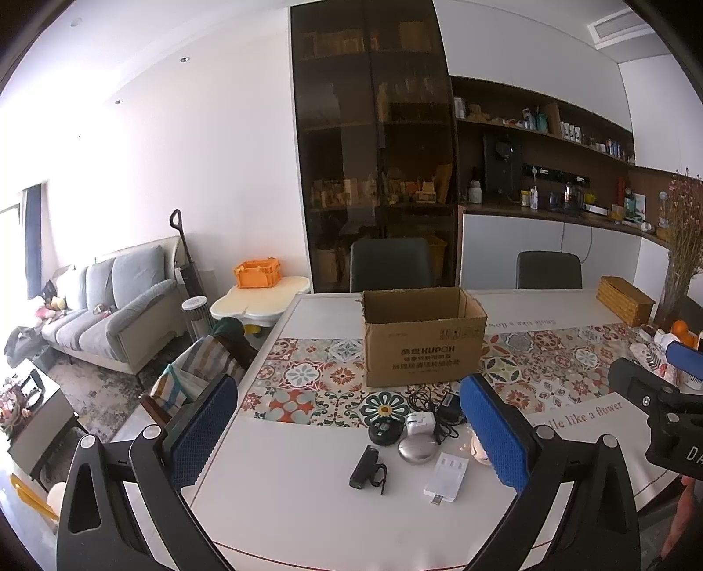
Q: How far into the scene is point (146, 247), counting from the camera?
A: approximately 1.85 metres
Q: How much more remote from the camera is point (275, 256) than point (326, 131)?
A: approximately 0.66 metres
Q: What's the depth of point (436, 257) in this frame?
A: approximately 1.51 metres
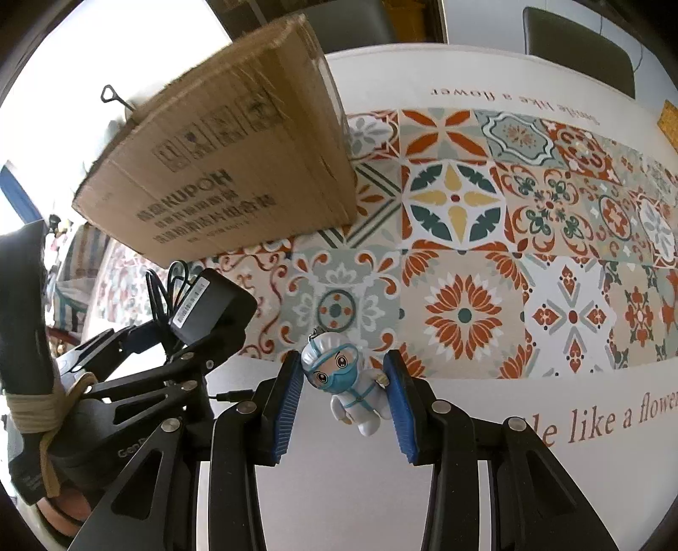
Q: How far into the scene is point (437, 220), counting from the camera?
A: approximately 0.19 metres
Q: How much more remote from the camera is point (151, 318) than point (477, 236)?
A: approximately 0.07 metres
Q: What's the depth of point (512, 98) in this frame?
A: approximately 0.22 metres
